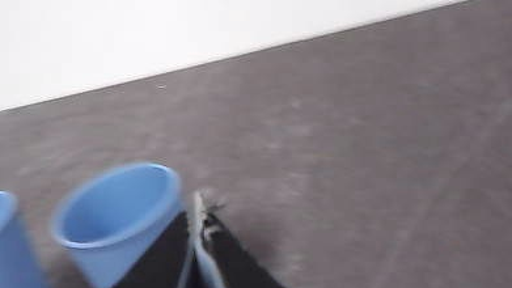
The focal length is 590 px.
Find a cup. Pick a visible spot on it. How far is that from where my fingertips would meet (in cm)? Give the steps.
Where the fingertips would meet: at (197, 227), depth ≈ 13.4 cm
Cup: at (115, 214), depth ≈ 41.2 cm
Forward = object depth − fingertip depth = 41.2 − 13.4 = 27.8 cm
Right of the fingertips ≈ -5.7 cm
Down from the fingertips ≈ 4.5 cm
Straight-line distance = √(forward² + right² + down²) = √(27.8² + (-5.7)² + 4.5²) = 28.7 cm
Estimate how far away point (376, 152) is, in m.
0.51
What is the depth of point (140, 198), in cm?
41.0
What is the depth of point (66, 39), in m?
0.87
